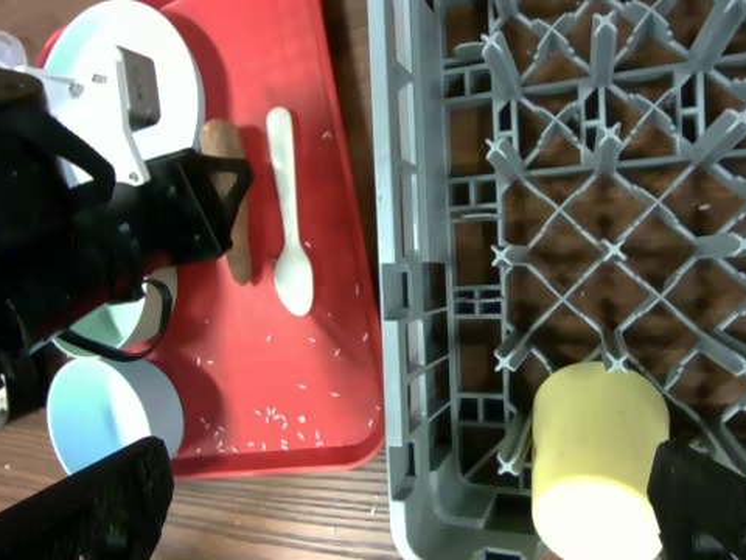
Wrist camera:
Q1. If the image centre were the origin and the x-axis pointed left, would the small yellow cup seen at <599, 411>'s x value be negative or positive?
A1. Negative.

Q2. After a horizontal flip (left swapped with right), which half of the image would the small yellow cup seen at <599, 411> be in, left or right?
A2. Left.

